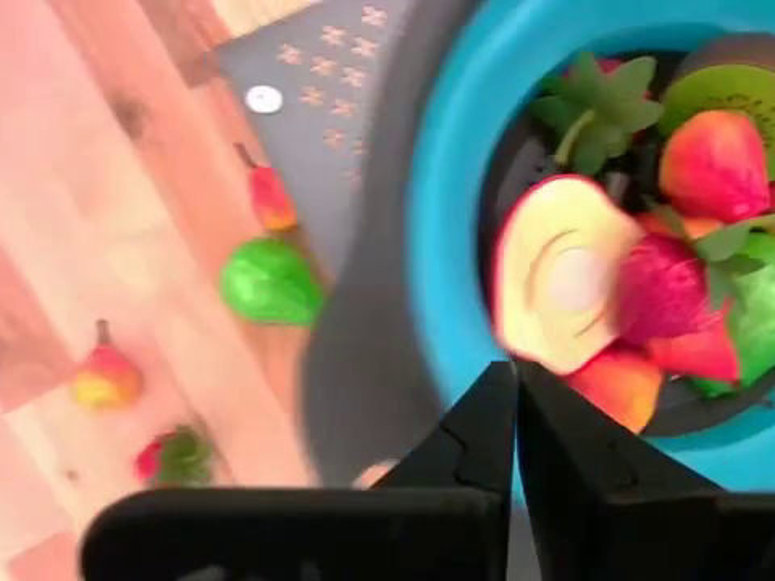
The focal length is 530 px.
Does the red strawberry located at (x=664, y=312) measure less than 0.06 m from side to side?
Yes.
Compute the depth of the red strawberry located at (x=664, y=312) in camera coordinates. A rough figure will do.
0.15 m.
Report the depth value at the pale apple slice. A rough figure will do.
0.16 m.
